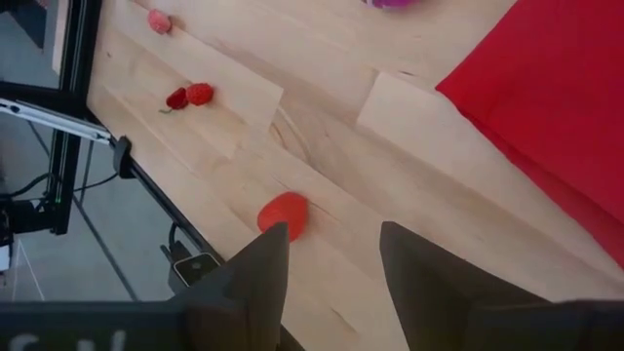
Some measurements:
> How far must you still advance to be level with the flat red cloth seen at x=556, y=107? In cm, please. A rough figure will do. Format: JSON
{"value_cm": 6}
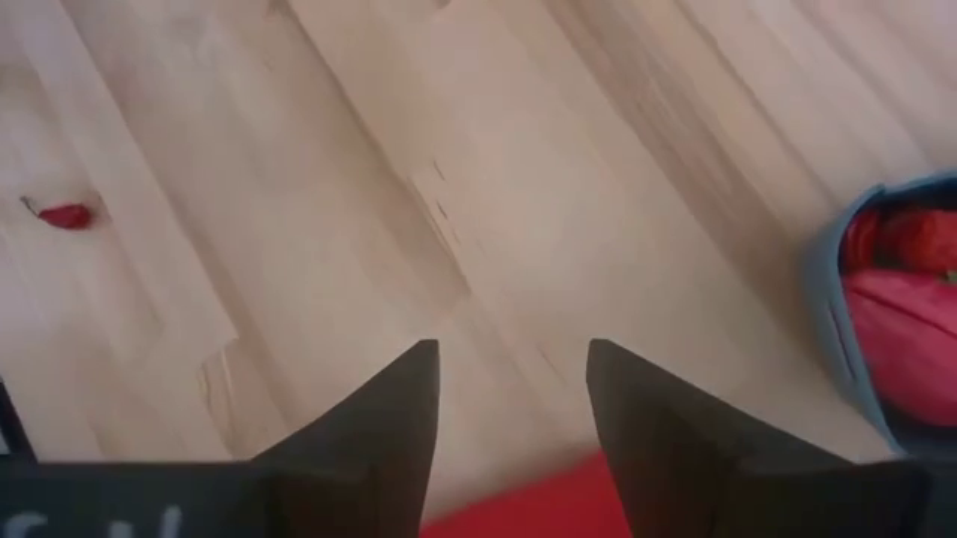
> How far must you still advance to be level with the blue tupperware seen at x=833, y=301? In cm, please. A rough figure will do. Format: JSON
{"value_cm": 5}
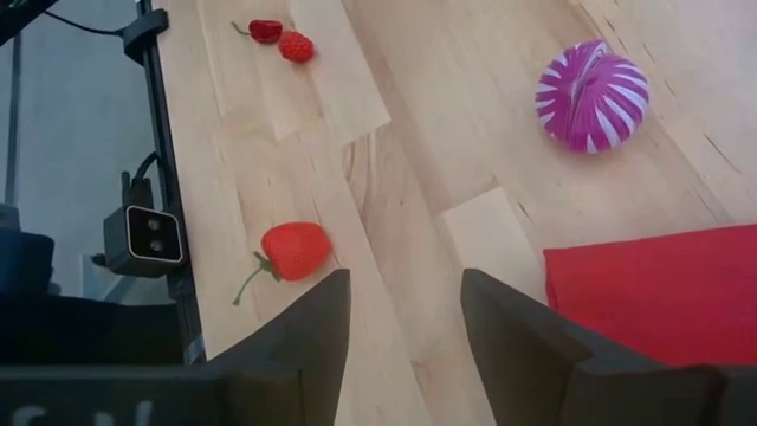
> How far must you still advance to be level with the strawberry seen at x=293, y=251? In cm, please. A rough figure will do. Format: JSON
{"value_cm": 13}
